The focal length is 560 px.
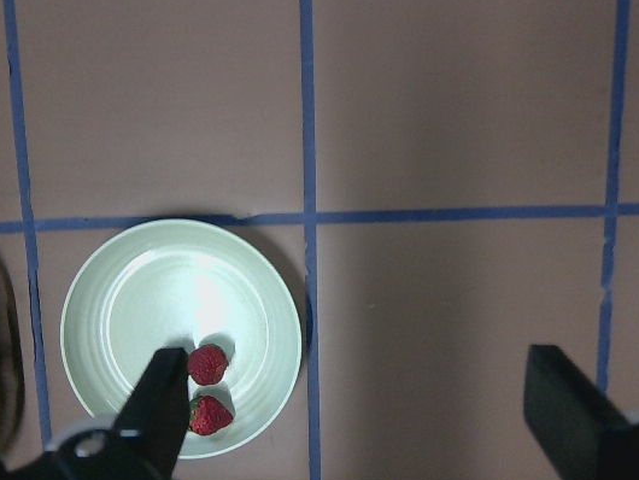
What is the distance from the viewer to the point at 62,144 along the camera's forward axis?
0.45 meters

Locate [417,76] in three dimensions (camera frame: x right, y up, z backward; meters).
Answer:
(0.075, 0.125, -0.430)

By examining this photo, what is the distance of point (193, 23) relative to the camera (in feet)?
1.42

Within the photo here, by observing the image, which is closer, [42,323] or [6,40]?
[6,40]

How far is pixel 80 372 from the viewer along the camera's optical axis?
0.46 metres

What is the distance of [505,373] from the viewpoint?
18.43 inches

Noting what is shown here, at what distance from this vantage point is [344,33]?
0.43 m

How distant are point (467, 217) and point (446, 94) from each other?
97 millimetres

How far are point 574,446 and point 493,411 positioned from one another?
37.8cm

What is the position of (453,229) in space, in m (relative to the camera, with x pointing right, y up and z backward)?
(0.107, 0.008, -0.449)

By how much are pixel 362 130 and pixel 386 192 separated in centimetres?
5.2

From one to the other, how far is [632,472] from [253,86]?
39.3 cm

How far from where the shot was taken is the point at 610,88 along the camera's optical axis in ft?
1.39

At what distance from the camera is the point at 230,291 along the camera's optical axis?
1.518 ft

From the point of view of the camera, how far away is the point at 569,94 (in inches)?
16.81

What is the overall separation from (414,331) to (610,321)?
0.16m

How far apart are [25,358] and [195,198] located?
0.680ft

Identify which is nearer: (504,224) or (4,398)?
(504,224)

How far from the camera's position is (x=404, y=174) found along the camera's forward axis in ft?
1.46

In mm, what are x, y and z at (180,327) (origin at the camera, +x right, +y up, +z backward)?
(-116, -73, -471)
